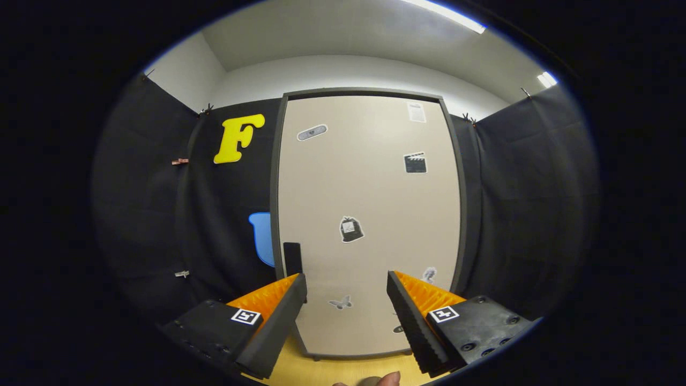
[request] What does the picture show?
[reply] A fisheye view of a gripper facing a pale, dark-framed panel with stickers on it, with black curtains on either side.
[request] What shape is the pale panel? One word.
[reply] Rectangular
[request] Depth to the small black handle at pixel (291, 258), please. A rough figure will do.
[reply] About 30cm from the camera.
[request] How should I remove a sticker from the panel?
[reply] Peel it slowly from one edge.
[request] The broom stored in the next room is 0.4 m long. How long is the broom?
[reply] The broom is 0.4 m long.
[request] From the camera's point of view, is the point at pixel (370, 214) more than 50cm away? (Y/N)
[reply] N.
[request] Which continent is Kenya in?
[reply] Africa
